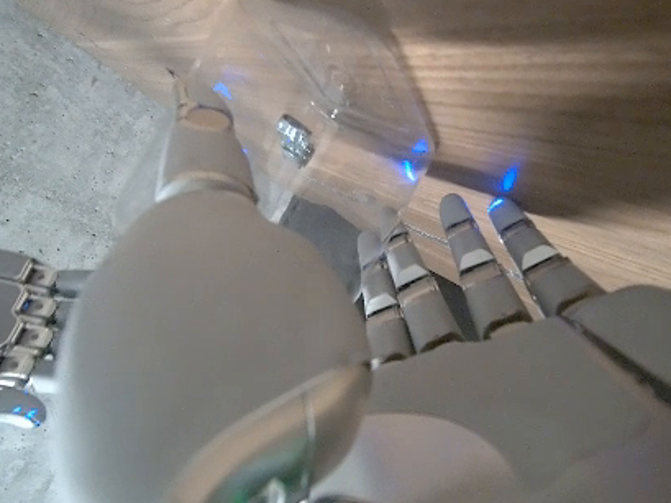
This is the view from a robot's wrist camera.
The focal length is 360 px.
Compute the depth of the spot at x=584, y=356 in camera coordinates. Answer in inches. 2.3 inches
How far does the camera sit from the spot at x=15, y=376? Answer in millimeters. 267 millimeters
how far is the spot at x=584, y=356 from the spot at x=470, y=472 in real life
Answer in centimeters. 2.8 centimeters
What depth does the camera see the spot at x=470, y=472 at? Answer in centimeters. 5.2 centimeters
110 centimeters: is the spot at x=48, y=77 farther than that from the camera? no
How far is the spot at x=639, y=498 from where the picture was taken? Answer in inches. 1.8 inches
